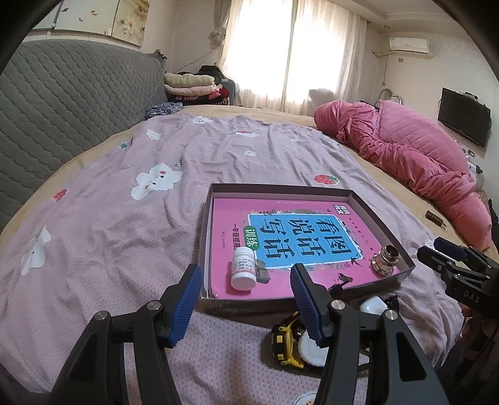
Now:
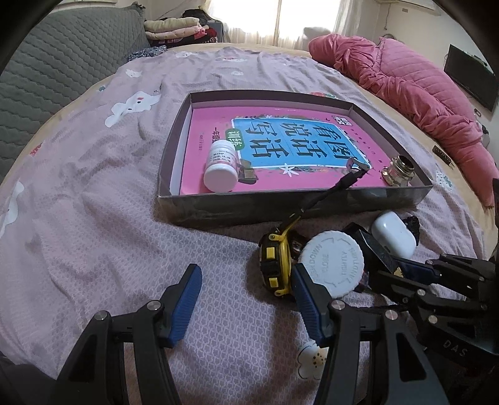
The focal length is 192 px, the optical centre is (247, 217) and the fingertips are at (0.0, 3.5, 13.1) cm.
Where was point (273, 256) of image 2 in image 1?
[281, 341]
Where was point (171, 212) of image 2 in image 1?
[208, 307]
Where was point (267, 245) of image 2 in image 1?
[277, 334]
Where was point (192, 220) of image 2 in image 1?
[223, 312]
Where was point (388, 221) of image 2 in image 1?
[371, 304]
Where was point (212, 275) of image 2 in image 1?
[237, 350]
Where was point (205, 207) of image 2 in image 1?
[233, 305]
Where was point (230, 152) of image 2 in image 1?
[250, 260]
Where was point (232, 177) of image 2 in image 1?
[253, 282]
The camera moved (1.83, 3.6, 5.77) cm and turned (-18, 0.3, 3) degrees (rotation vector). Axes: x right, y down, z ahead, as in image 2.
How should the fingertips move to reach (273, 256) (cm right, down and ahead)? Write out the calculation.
Same point in image 1: (281, 341)
Lens distortion: too large to triangulate
Depth ≈ 11.1 cm
Right of the camera = (x - centre x) × depth / focal length = (273 - 247) × 11.1 / 192 = 1.5 cm
Down from the camera = (y - centre y) × depth / focal length = (256 - 217) × 11.1 / 192 = 2.3 cm
Offset = (right, down, depth) - fingertips = (1.5, 2.3, 11.1) - (0.0, 3.5, 13.1) = (1.5, -1.2, -2.0) cm
Between the fingers? maybe
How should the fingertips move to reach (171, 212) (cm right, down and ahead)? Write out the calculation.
Same point in image 1: (208, 307)
Lens distortion: small
Without the rotation = (208, 307) rotated by (18, -0.3, -3) degrees = (213, 243)
Parallax in x = 213 - 171 = 42 px
Pixels from centre = 213 - 247 = -34 px
Depth = (focal length × move right - pixels from centre × move ahead) / parallax = (192 × 1.83 - (-34) × 5.77) / 42 = (351.36 - (-196.18)) / 42 = 547.54 / 42 = 13.0 cm
Right of the camera ≈ -5.4 cm
Down from the camera ≈ -0.4 cm
Offset = (right, down, depth) - fingertips = (-5.4, -0.4, 13.0) - (0.0, 3.5, 13.1) = (-5.4, -3.9, -0.1) cm
Between the fingers? no
